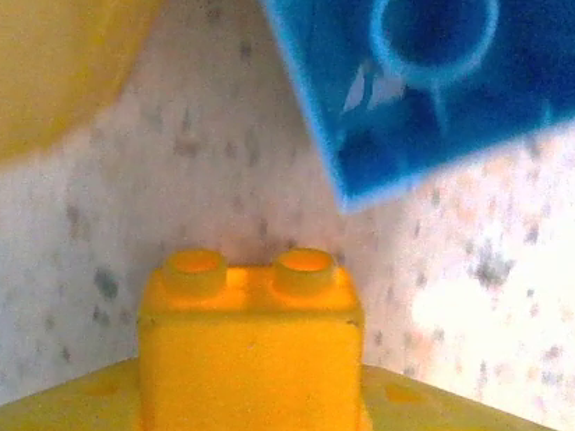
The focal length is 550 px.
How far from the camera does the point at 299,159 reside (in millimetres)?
84

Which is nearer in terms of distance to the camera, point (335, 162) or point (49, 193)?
point (335, 162)

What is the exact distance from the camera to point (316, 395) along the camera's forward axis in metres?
0.080

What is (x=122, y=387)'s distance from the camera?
0.259ft

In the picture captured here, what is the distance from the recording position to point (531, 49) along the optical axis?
62mm

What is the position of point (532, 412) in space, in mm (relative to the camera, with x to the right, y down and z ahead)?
(45, 37, 106)

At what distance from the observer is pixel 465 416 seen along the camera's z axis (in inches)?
2.92

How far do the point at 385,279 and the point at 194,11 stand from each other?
0.052m

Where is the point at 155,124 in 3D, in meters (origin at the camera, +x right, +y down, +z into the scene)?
(-0.020, -0.014, 0.079)

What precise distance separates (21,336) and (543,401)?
0.311ft

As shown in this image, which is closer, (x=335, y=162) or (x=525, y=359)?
(x=335, y=162)

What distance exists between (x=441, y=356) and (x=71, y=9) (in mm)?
83

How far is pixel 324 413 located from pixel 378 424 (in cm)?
1.1

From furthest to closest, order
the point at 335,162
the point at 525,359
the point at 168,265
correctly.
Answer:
the point at 525,359 > the point at 168,265 > the point at 335,162

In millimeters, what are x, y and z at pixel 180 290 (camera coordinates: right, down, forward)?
(-16, 11, 78)

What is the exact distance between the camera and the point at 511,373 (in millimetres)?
102

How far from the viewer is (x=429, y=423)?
0.072 meters

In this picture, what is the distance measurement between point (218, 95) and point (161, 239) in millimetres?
25

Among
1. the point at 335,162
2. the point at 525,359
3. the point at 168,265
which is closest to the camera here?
the point at 335,162

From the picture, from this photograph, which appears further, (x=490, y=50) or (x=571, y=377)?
(x=571, y=377)

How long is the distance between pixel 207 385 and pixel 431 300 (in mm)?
41

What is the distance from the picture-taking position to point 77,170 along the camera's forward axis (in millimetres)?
81

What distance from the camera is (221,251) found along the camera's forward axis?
8.8 cm
